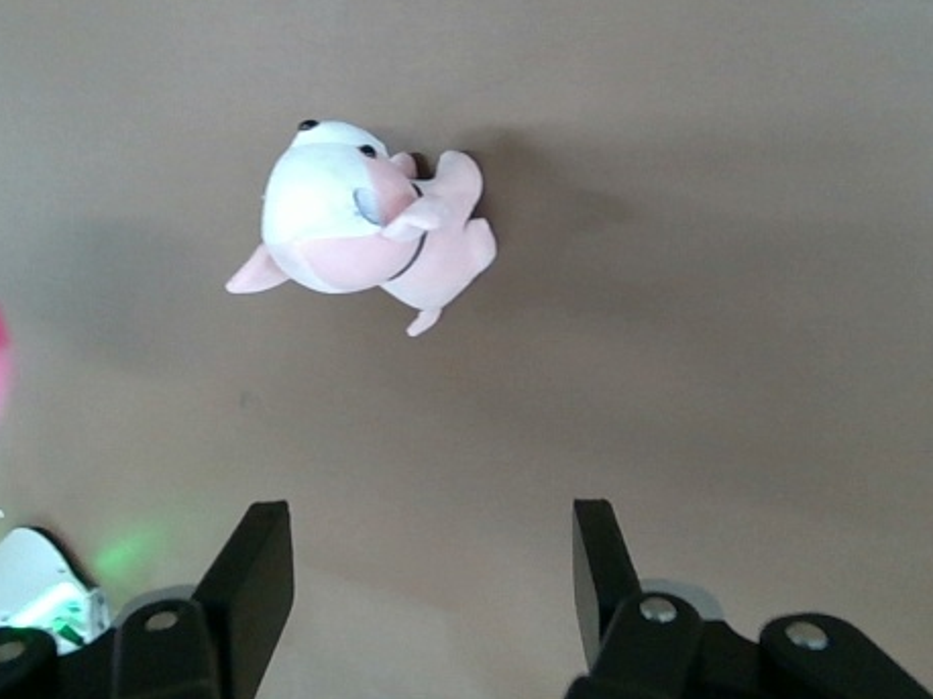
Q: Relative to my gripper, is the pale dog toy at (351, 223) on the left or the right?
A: Left.
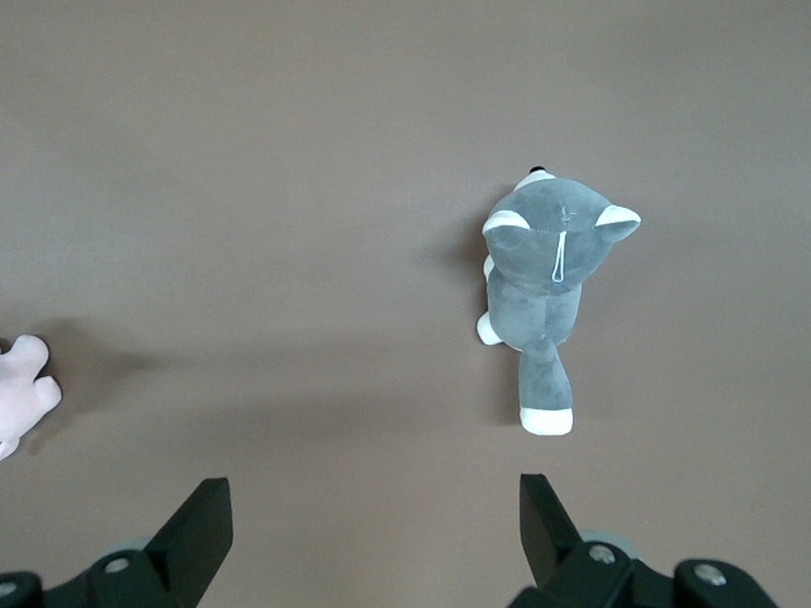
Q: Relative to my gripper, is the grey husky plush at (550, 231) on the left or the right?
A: Right.
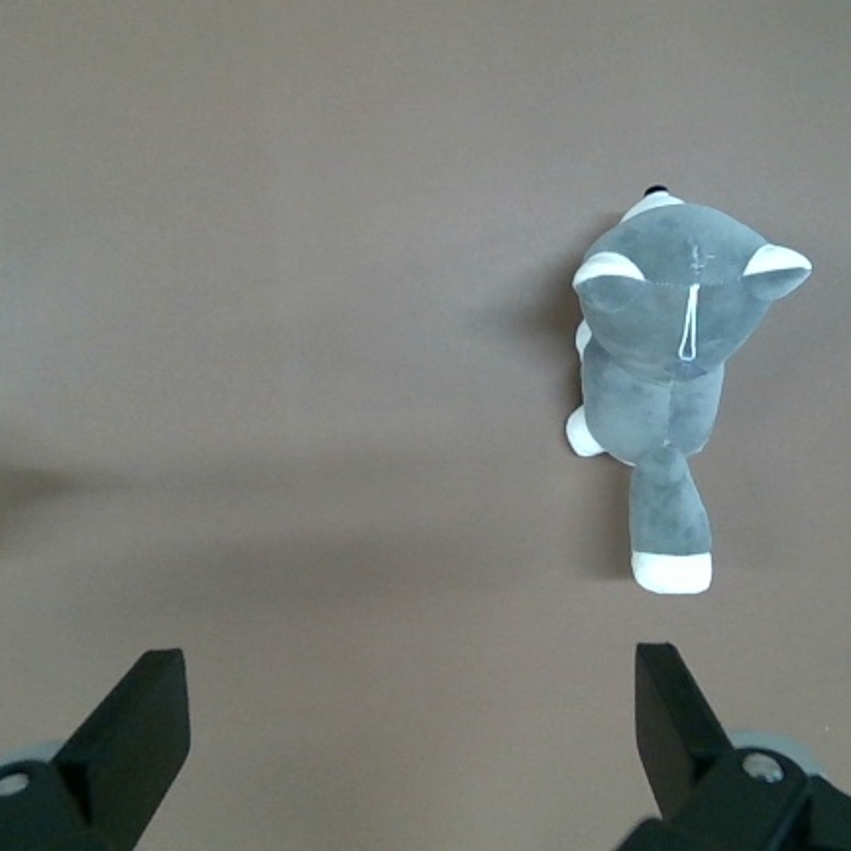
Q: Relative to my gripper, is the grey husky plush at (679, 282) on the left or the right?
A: Right.
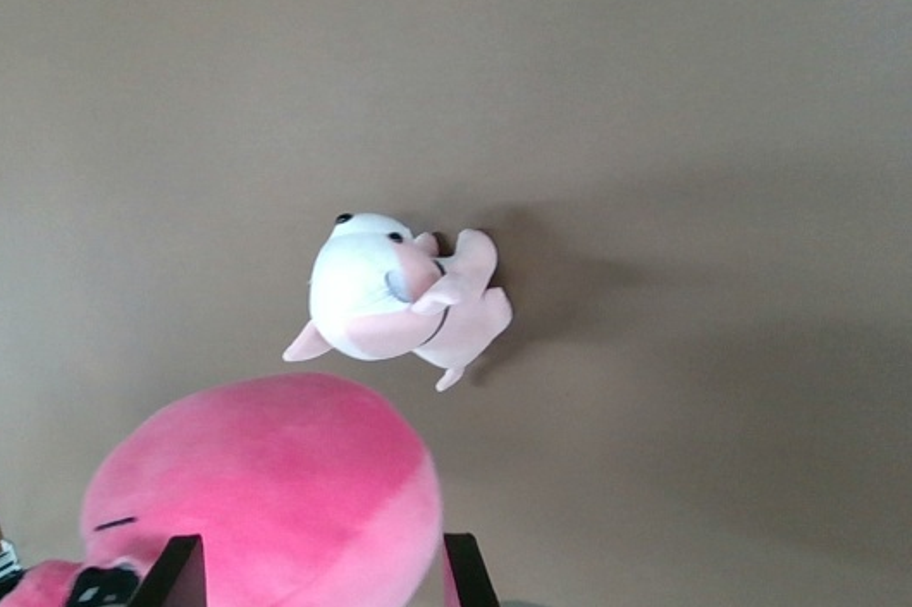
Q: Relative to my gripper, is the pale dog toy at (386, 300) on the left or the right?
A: Right.
